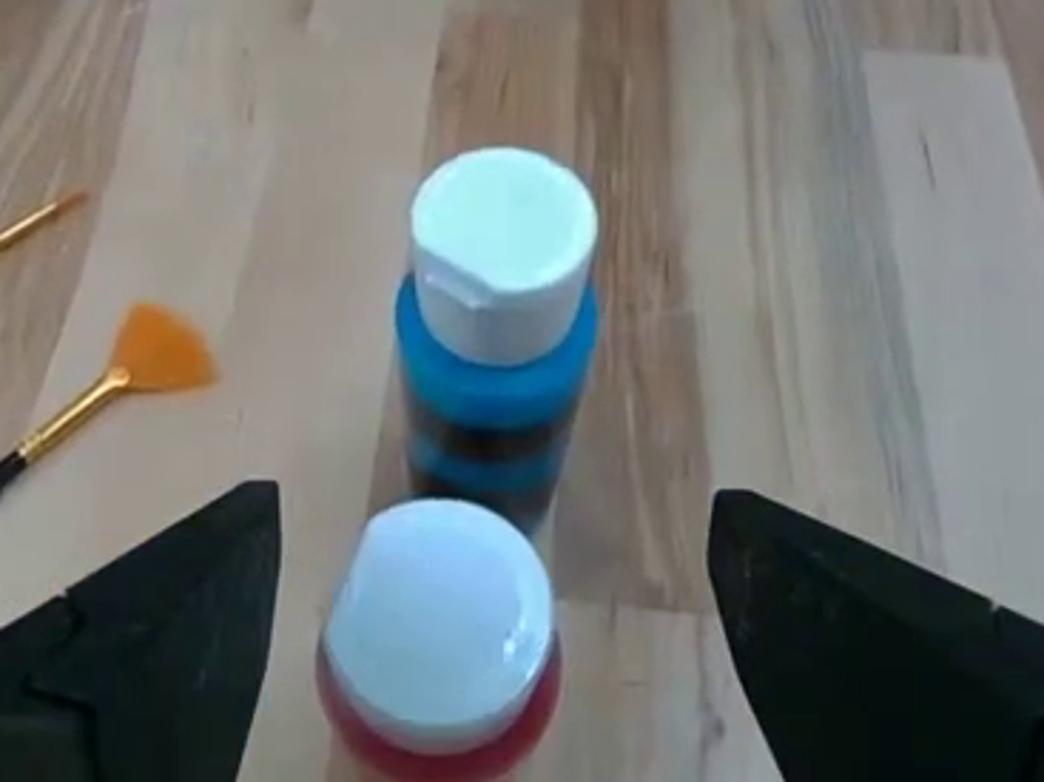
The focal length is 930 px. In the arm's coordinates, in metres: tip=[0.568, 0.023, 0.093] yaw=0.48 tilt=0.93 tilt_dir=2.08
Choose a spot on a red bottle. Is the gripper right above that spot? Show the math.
Red bottle: at (439, 641)
Spot straight below the gripper: (478, 707)
Offset right in the image ≈ -0.007 m
Offset up in the image ≈ -0.013 m, after correcting for the viewing angle (in raw pixels, the point is above the landing spot)
Image right, in the arm's axes = (cos(yaw), sin(yaw)) = (cos(0.48), sin(0.48)) = (0.887, 0.462)
Image up, in the arm's axes = (-sin(yaw), cos(yaw)) = (-0.462, 0.887)
Move = offset right · image right + offset up · image up = -0.007 · (0.887, 0.462) + (-0.013) · (-0.462, 0.887) = (0.000, -0.015) m
New position = tip + move = (0.568, 0.023) + (0.000, -0.015) = (0.568, 0.008) m
Length of the move = √(0.000² + (-0.015)²) = 0.015 m
Lined up (within 0.02 m)? 0.015 < 0.02, so yes
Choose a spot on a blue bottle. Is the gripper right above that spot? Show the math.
Blue bottle: at (499, 334)
Spot straight below the gripper: (478, 707)
Offset right in the image ≈ 0.002 m
Offset up in the image ≈ 0.034 m
Image right, in the arm's axes = (cos(yaw), sin(yaw)) = (cos(0.48), sin(0.48)) = (0.887, 0.462)
Image up, in the arm's axes = (-sin(yaw), cos(yaw)) = (-0.462, 0.887)
Move = offset right · image right + offset up · image up = 0.002 · (0.887, 0.462) + 0.034 · (-0.462, 0.887) = (-0.014, 0.031) m
New position = tip + move = (0.568, 0.023) + (-0.014, 0.031) = (0.554, 0.054) m
Length of the move = √((-0.014)² + 0.031²) = 0.034 m
Lined up (within 0.02 m)? 0.034 ≥ 0.02, so no
